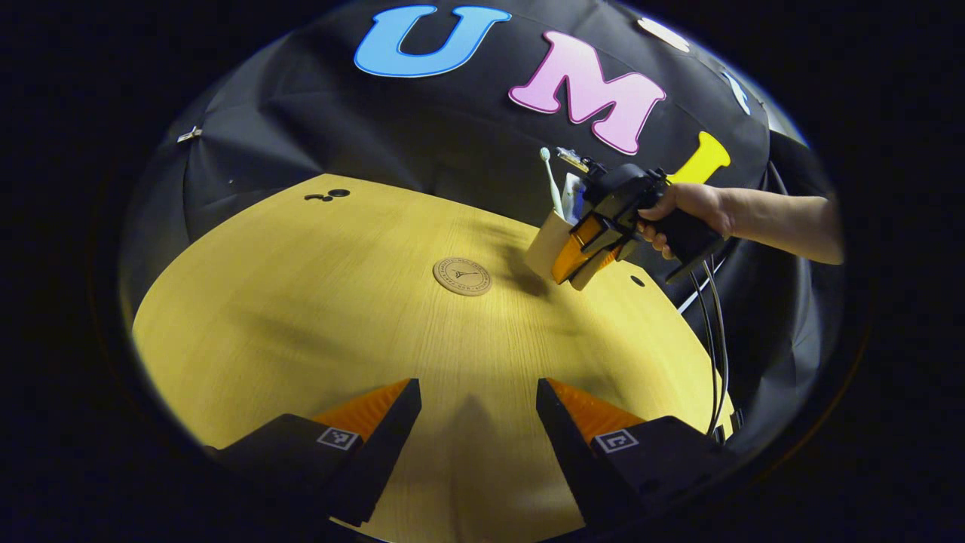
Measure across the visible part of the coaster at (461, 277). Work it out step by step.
Real size ≈ 9.2 cm
Opposite edges: (433, 266), (491, 286)
Apparent size = √((491 − 433)² + (286 − 266)²) = 61 px
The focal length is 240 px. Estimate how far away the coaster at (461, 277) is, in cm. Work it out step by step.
Distance = focal length × real size ÷ apparent size = 240 × 9.2 ÷ 61 = 36.2 cm
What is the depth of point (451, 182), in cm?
56.3
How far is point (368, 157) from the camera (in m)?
0.490
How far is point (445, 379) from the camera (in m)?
0.208
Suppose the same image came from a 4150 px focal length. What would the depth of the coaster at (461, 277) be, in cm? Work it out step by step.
Distance = focal length × real size ÷ apparent size = 4150 × 9.2 ÷ 61 = 625.9 cm
